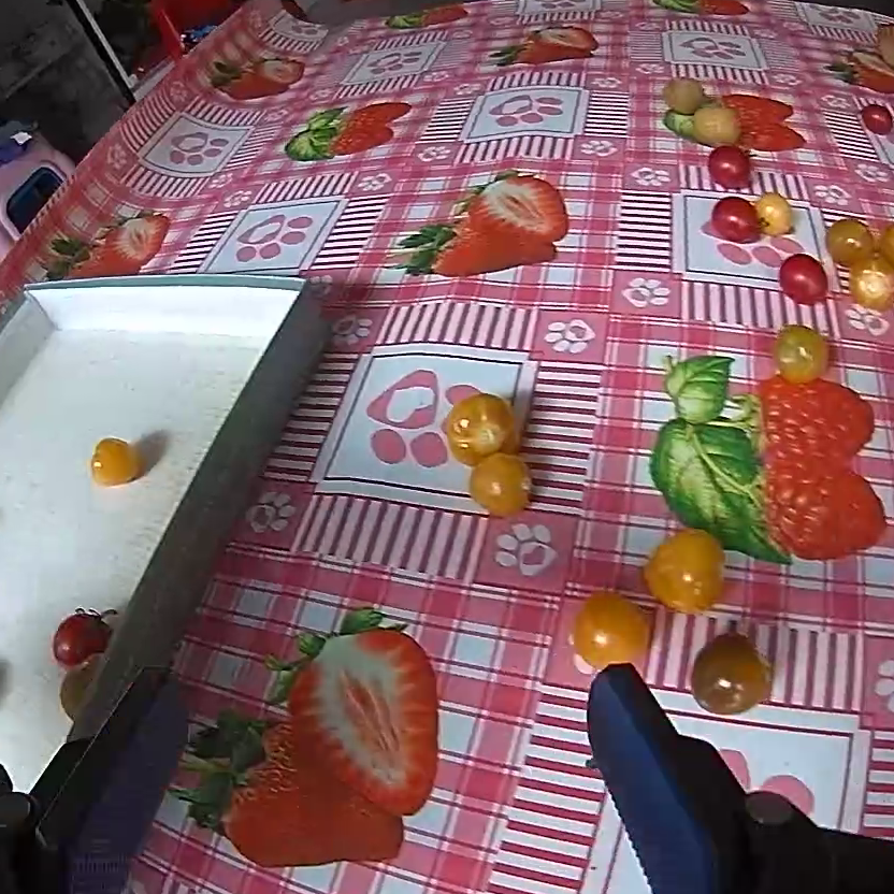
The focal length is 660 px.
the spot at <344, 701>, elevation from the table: 0.0 inches
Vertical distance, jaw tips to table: 2.6 inches
